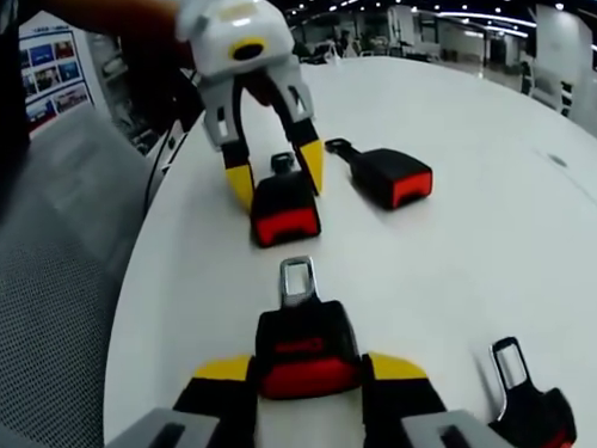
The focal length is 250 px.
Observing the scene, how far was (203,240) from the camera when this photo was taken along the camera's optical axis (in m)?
0.215

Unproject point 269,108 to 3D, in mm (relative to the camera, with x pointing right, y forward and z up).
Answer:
(-66, 531, 265)

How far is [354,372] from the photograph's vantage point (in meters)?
0.097

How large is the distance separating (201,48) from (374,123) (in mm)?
289

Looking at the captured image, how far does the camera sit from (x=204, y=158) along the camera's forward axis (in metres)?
0.369

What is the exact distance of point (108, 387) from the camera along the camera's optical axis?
114mm

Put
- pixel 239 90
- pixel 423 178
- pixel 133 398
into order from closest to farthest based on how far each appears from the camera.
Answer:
pixel 133 398
pixel 423 178
pixel 239 90

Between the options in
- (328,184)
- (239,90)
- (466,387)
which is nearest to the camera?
(466,387)

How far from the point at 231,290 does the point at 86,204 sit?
218 mm

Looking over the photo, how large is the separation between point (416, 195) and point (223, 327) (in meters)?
0.177

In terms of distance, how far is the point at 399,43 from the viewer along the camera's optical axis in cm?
402.1

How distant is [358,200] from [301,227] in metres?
0.065

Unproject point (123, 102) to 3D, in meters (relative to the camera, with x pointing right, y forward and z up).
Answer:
(-1.540, 1.652, 1.124)

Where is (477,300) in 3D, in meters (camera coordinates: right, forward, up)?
(0.113, 0.124, -0.045)

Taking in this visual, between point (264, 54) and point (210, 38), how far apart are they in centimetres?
4.3

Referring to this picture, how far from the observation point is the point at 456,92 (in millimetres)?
519

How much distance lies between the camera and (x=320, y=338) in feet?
0.361

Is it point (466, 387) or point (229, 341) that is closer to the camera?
point (466, 387)

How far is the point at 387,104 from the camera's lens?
43.9 cm

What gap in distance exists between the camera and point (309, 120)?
20.9 centimetres

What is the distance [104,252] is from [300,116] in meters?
0.251

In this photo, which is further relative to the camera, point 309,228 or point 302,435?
point 309,228

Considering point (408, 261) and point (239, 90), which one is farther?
point (239, 90)
